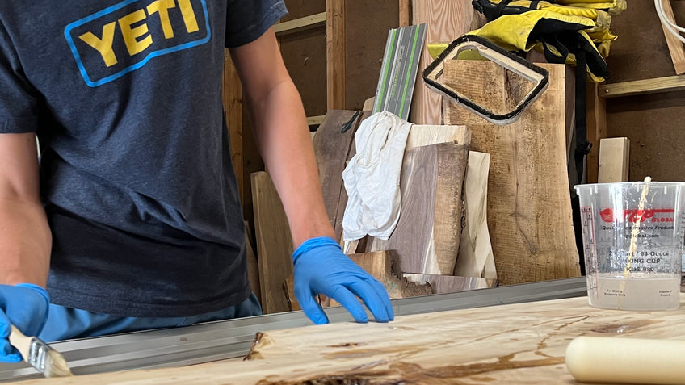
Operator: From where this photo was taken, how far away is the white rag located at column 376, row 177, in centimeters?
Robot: 238.1cm
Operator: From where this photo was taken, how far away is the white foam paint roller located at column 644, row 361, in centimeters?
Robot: 78.4cm
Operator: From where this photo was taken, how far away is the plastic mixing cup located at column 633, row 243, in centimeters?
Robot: 109.8cm
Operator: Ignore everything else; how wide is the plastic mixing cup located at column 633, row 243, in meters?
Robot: 0.131m
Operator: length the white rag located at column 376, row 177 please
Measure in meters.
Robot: 0.283m
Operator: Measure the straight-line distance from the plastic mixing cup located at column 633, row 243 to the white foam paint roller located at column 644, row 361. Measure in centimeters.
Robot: 33.6cm
